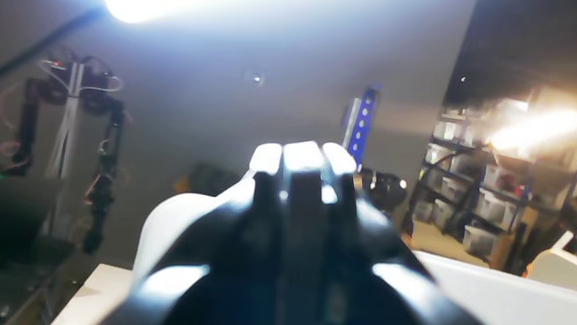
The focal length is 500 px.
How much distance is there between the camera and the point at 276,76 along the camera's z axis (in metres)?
2.31

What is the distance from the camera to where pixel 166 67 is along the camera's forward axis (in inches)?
88.35

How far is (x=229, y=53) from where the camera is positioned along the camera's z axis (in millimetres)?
2275

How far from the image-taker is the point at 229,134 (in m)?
2.29

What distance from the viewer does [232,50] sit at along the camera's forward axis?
2.28 meters

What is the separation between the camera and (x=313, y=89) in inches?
92.24

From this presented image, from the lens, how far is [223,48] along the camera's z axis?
7.445 ft
